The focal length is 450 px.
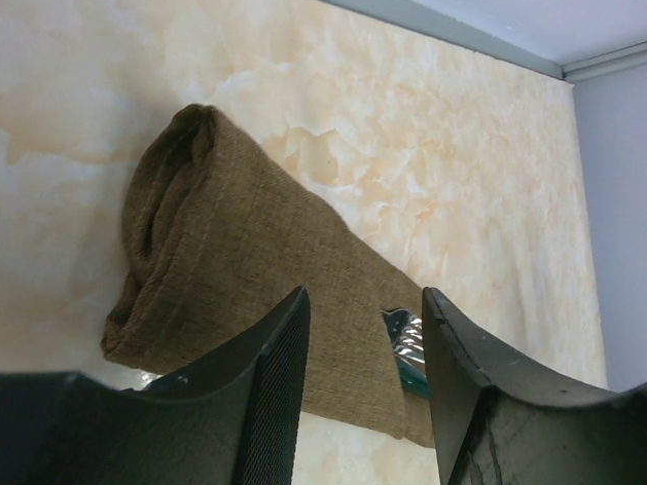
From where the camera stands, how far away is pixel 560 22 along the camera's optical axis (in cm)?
47.7

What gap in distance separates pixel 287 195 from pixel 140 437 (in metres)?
0.132

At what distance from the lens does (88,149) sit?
14.5 centimetres

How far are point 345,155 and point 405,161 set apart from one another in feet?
0.201

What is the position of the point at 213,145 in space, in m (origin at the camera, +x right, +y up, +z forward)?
(-0.036, 0.032, 0.150)

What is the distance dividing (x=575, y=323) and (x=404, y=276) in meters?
0.479

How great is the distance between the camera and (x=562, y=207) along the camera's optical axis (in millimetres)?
571

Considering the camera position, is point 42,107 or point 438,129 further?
point 438,129

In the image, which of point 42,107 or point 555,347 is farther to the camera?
point 555,347

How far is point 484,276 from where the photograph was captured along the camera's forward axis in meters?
0.366

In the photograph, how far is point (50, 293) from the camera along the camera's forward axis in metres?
0.135

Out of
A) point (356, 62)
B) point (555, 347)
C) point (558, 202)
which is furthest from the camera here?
point (558, 202)

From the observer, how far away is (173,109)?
0.166 m

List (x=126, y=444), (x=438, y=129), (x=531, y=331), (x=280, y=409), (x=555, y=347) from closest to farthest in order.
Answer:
(x=126, y=444) → (x=280, y=409) → (x=438, y=129) → (x=531, y=331) → (x=555, y=347)

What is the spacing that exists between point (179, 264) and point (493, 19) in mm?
420

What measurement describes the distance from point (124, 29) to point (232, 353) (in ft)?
0.405

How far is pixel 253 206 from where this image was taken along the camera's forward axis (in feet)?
0.537

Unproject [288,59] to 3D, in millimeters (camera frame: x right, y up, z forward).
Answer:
(-16, 87, 211)

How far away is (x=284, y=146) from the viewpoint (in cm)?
20.5

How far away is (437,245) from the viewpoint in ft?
1.006

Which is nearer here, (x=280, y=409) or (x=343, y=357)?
(x=280, y=409)

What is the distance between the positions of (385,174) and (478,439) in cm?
20.9

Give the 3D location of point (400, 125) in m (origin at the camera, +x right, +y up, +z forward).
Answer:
(0.050, 0.075, 0.281)
